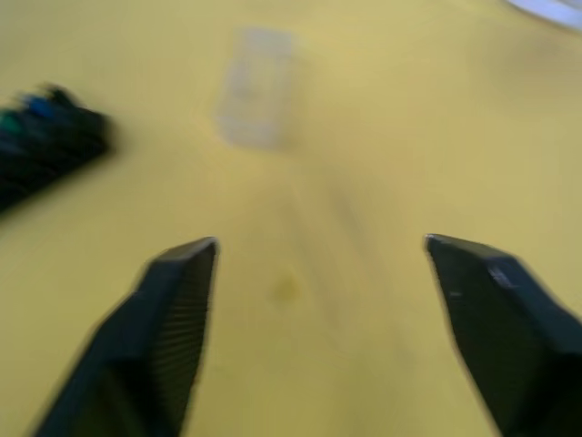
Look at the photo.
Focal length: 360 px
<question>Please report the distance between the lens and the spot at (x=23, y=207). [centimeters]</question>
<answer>About 19.2 centimeters.</answer>
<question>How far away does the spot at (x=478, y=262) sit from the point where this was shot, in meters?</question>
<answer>The spot at (x=478, y=262) sits about 0.075 meters away.</answer>
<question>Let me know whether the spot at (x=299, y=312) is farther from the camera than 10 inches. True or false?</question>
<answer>False.</answer>
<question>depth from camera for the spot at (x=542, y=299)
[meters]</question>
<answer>I'd say 0.064 meters.</answer>
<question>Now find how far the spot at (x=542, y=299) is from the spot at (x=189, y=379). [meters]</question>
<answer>0.070 meters or so.</answer>
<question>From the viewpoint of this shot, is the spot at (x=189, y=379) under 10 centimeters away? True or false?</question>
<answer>True.</answer>
